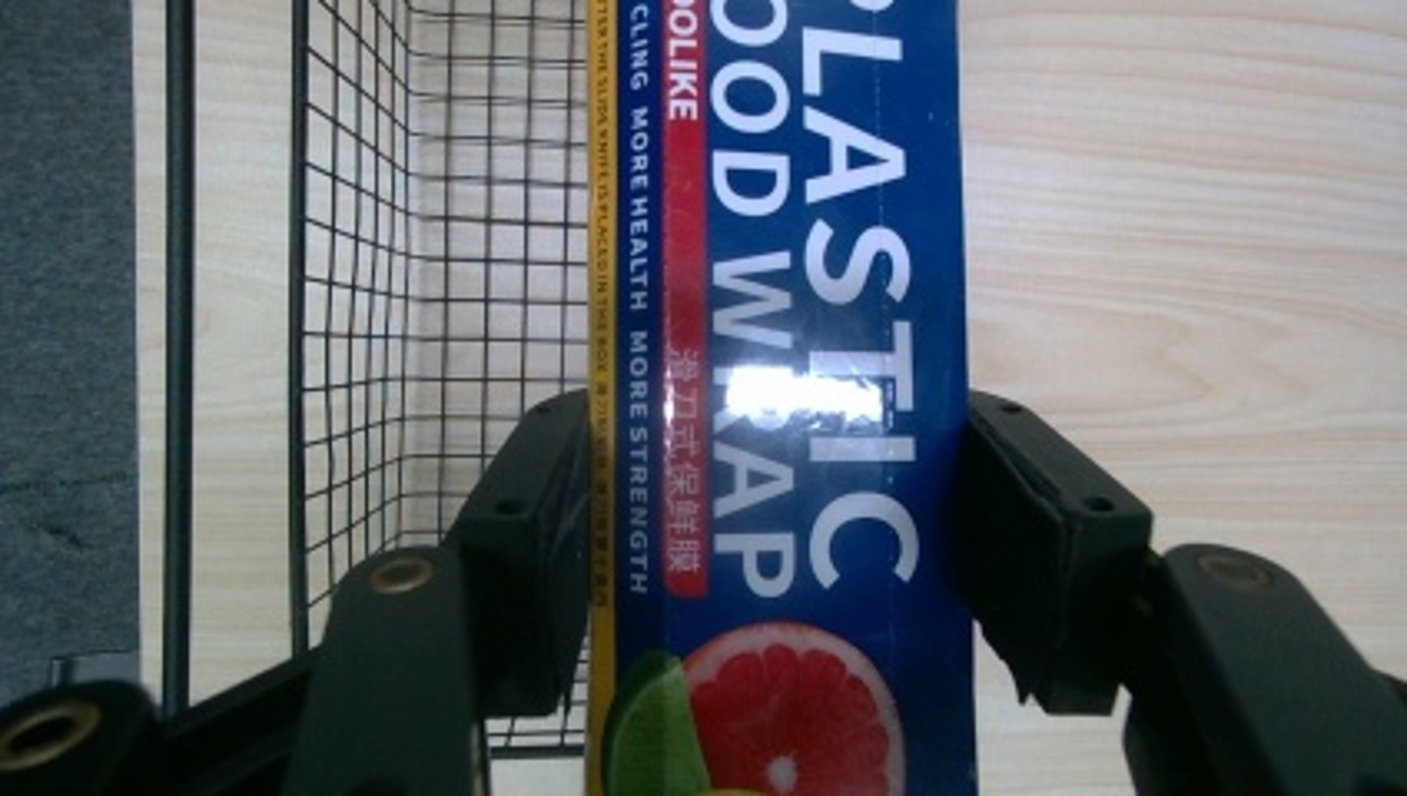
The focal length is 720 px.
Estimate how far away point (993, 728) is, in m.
0.26
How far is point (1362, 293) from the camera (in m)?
0.27
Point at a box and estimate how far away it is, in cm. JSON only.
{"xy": [784, 625], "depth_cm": 8.6}
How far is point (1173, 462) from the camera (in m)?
0.26
